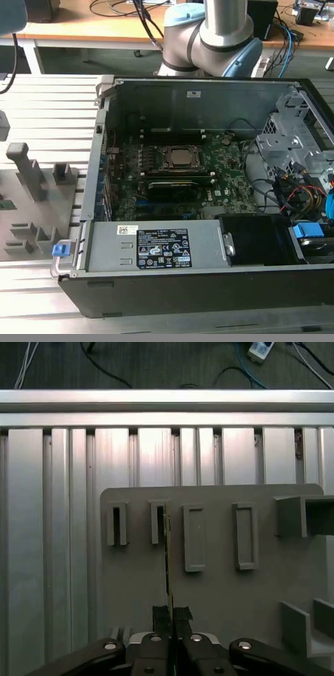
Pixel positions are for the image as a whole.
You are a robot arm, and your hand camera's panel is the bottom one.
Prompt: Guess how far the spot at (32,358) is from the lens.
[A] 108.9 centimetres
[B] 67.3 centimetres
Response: A

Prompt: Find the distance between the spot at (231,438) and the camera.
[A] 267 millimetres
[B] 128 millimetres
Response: A

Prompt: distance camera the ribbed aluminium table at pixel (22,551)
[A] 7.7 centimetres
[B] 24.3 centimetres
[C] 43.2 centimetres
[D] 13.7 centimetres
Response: B

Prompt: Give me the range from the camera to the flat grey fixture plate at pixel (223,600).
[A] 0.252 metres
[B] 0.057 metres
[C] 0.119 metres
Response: A

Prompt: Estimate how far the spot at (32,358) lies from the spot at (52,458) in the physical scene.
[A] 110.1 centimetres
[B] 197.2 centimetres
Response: A

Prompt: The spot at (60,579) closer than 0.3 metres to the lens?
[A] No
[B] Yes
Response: B

